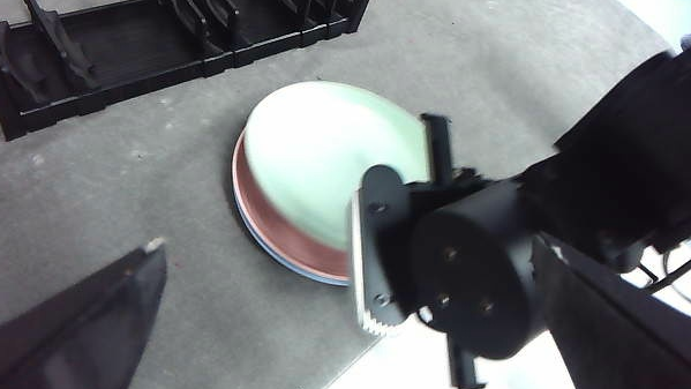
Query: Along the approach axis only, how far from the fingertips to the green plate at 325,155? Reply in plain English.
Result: Along the tool axis, the green plate at 325,155 sits beyond the tool tip by 35.2 cm.
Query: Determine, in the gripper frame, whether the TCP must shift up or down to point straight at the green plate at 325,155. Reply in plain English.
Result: In the gripper's frame, the vertical direction toward the green plate at 325,155 is down.
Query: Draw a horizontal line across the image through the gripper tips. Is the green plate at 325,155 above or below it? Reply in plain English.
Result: The green plate at 325,155 appears above the gripper tips in the image.
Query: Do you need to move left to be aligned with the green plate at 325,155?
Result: Yep.
